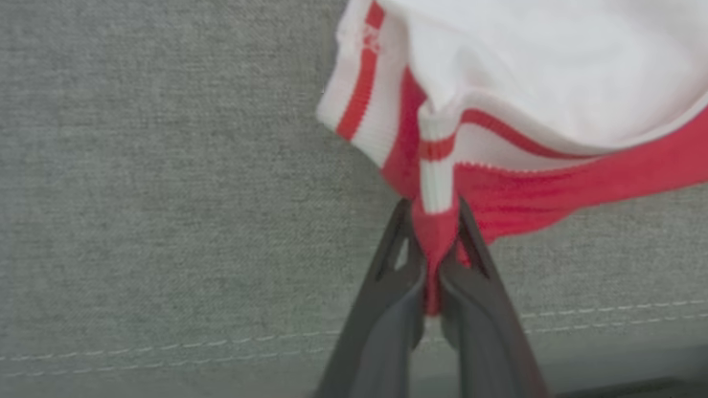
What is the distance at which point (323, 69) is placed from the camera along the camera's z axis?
11.7 centimetres

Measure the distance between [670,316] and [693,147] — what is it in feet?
0.16

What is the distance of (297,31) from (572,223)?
0.09 meters

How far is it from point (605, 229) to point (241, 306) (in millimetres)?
100

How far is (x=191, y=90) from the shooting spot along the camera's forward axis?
0.384ft

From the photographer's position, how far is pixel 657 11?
0.11m

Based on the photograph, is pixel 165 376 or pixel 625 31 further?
pixel 165 376

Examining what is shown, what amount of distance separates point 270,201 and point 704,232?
12.2 cm

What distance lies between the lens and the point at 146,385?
0.441 ft

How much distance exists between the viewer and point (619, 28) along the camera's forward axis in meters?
0.11

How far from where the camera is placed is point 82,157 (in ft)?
0.39

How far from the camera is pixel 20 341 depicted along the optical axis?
128 mm

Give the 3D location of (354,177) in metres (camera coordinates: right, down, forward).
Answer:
(0.001, -0.006, 0.121)

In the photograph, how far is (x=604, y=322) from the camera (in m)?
0.13

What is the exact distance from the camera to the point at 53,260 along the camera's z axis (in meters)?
0.12

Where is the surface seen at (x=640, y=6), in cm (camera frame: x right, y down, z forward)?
(7.4, -5.0, 11.0)

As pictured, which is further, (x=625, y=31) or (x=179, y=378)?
(x=179, y=378)

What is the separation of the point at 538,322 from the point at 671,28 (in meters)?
0.09

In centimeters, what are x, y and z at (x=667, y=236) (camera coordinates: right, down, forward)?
(8.8, 1.1, 12.2)
